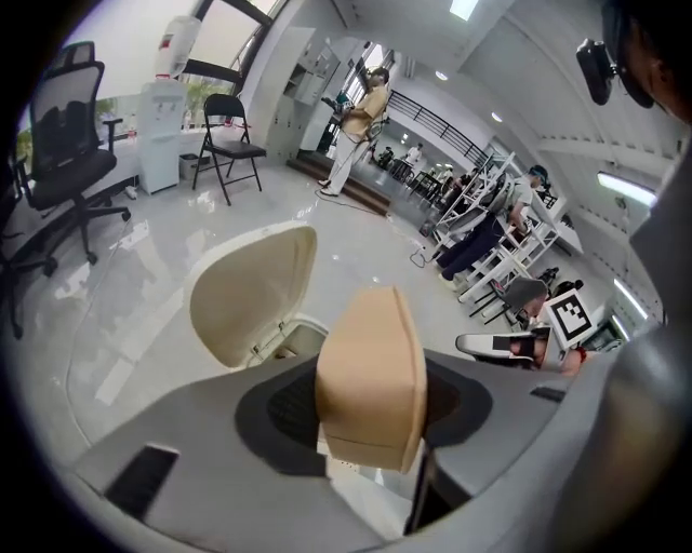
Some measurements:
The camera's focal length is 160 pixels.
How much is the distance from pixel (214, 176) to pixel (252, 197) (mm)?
533 mm
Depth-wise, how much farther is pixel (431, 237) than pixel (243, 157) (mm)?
2023 mm
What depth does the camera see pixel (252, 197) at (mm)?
1195 mm
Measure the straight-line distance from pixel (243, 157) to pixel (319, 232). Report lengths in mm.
795 mm
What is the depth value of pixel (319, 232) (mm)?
1280 mm
